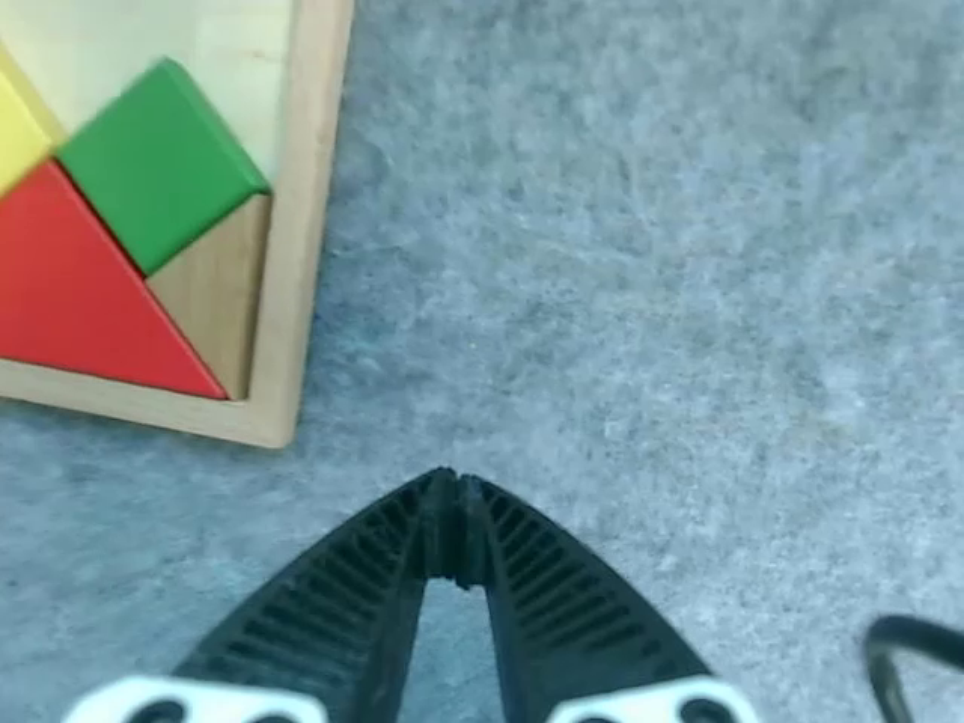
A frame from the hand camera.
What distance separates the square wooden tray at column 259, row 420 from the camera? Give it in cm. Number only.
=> 16
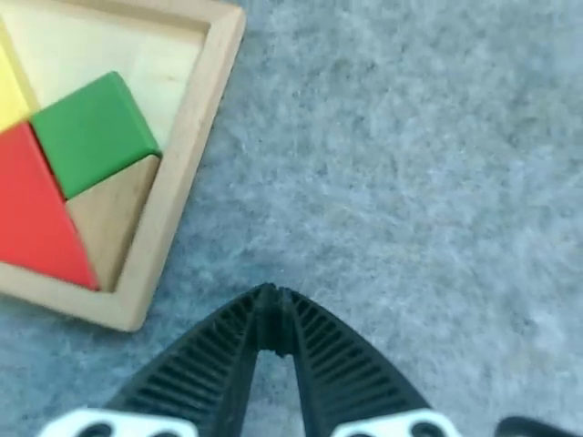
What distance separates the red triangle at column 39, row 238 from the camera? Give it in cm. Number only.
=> 14
